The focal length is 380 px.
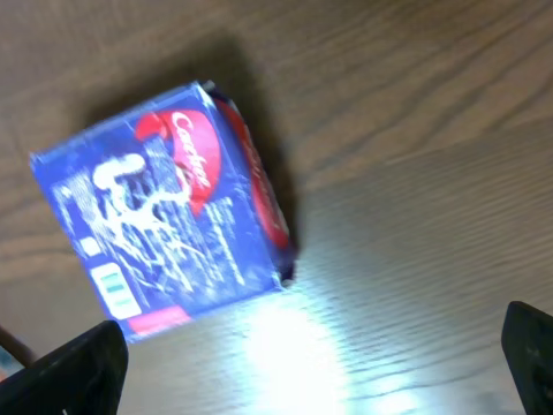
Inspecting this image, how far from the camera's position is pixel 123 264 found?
0.726 ft

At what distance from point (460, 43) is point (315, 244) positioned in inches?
6.25

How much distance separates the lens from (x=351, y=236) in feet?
0.835

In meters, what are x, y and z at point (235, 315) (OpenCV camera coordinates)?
(-0.030, 0.079, 0.279)

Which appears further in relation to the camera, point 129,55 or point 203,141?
point 129,55

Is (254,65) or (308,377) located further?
(308,377)

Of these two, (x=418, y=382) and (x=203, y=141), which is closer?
(x=203, y=141)

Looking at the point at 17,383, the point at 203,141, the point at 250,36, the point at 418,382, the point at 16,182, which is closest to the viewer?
the point at 17,383

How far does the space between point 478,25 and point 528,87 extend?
0.049 metres

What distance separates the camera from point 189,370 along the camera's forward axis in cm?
29.3

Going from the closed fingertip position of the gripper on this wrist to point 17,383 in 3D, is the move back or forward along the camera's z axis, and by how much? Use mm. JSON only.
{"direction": "back", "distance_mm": 27}

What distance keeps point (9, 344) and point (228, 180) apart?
0.824ft

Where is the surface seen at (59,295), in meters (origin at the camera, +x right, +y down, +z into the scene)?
(-0.167, 0.068, 0.299)

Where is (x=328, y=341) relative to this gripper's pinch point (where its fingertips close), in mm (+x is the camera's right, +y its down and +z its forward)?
(32, 64, 176)

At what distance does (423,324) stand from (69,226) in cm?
23.7

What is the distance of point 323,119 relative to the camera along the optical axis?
243 millimetres

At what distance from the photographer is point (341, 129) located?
0.243 meters

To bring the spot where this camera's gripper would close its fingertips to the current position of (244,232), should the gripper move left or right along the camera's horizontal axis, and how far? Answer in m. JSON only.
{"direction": "left", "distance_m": 0.024}

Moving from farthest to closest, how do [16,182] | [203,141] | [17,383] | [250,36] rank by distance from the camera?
1. [16,182]
2. [250,36]
3. [203,141]
4. [17,383]

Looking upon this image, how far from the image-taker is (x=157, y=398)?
11.91 inches

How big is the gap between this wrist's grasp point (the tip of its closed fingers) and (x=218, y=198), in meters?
0.123

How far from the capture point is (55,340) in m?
0.307

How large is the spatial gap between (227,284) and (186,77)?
0.456 ft

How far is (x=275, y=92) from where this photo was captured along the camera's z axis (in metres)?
0.245

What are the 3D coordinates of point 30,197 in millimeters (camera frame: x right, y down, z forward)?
(-181, -7, 287)

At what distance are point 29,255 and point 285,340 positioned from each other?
0.671 ft

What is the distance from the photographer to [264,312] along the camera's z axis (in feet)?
0.901
